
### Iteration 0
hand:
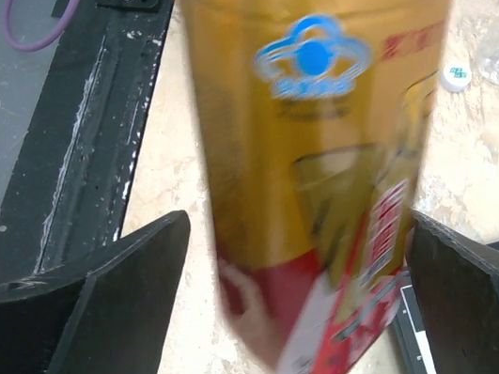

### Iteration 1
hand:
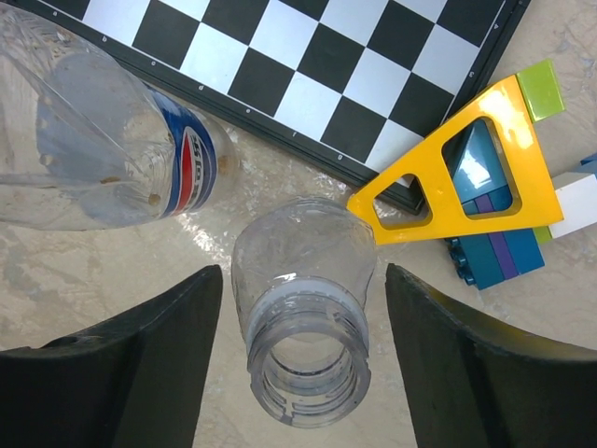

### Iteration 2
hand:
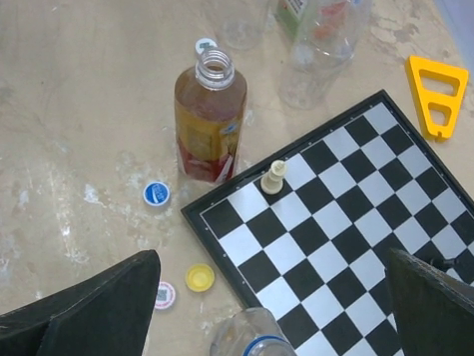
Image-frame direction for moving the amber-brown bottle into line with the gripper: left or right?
right
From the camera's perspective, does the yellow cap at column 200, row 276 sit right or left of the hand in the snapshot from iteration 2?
left
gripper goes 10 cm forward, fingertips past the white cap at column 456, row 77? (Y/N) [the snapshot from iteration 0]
N
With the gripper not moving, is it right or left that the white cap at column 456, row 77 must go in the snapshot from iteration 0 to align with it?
left
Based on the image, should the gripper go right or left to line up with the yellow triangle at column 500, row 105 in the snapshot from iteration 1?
right
